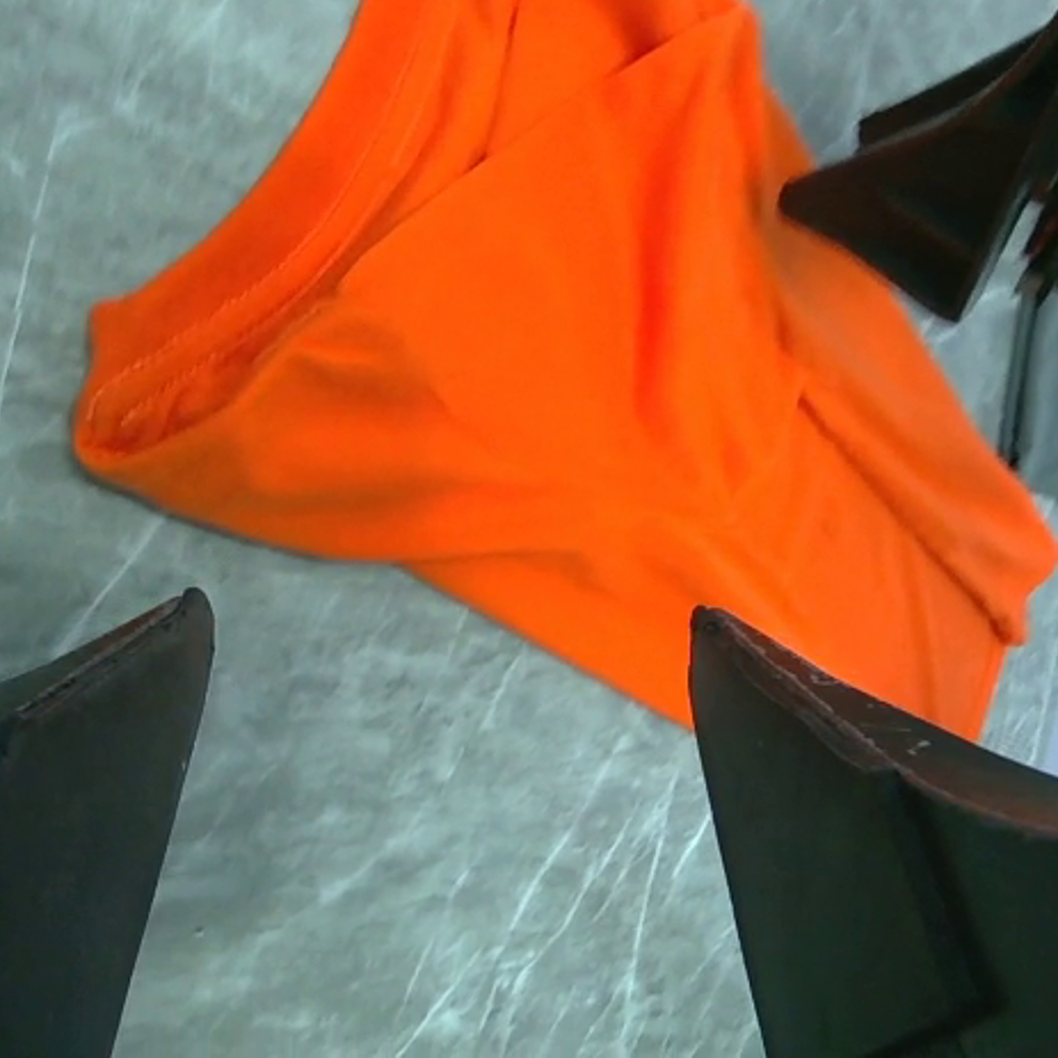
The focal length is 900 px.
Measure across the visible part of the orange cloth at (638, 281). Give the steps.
Real size: about 23.4 cm
Edge pixels: (499, 621), (749, 12)
Size in the image = sqrt((749 - 499)^2 + (621 - 12)^2) = 658 px
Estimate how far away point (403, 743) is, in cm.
28.1
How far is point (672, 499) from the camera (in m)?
0.327
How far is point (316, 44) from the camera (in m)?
0.234
